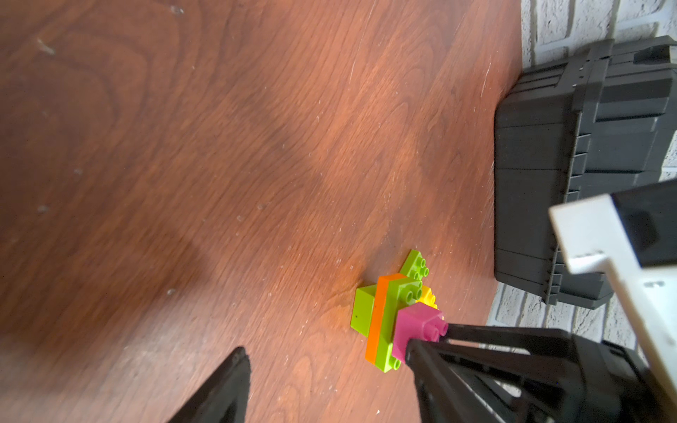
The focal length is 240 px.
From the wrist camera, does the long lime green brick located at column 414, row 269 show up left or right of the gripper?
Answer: right
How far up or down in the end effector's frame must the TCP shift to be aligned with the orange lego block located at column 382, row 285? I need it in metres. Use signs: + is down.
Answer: 0.038
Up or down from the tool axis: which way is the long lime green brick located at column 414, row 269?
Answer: down
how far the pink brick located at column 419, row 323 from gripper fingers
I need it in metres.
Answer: 0.095
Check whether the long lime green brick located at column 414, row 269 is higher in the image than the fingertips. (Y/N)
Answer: Y.
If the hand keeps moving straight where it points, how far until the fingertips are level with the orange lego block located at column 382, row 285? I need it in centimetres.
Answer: 7.9
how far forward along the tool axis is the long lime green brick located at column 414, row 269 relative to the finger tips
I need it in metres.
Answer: 0.134
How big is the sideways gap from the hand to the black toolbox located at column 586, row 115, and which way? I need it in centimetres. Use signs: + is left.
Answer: -31.6
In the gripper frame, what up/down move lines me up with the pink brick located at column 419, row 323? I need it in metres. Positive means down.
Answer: 0.049
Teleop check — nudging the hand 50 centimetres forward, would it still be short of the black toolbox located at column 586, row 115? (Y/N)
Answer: N.
